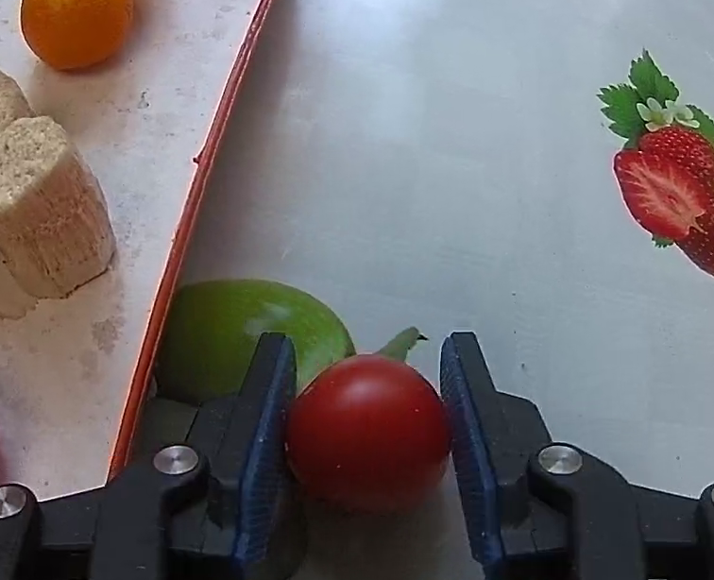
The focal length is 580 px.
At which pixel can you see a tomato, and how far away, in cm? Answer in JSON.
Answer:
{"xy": [366, 435], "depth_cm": 10.4}

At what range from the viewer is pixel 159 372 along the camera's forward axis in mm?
127

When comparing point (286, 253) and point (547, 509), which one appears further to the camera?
point (286, 253)

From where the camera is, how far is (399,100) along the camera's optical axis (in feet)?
0.55

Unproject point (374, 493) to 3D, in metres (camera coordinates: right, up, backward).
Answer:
(0.003, -0.040, -0.108)

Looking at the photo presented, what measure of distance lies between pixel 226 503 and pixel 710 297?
0.511 feet

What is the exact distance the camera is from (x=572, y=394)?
14.2 cm

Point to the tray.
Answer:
(244, 51)

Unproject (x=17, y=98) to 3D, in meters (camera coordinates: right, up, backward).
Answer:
(-0.082, 0.043, -0.117)

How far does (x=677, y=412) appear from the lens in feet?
0.47

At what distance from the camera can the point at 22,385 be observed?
0.384ft

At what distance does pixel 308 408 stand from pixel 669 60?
0.20 metres

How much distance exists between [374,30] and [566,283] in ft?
0.34

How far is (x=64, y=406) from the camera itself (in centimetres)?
11.8

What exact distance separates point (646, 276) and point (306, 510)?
0.12m

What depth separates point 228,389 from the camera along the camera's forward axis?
129 mm

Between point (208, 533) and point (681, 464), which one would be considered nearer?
point (208, 533)

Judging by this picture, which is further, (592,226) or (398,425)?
(592,226)

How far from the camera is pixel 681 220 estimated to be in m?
0.17
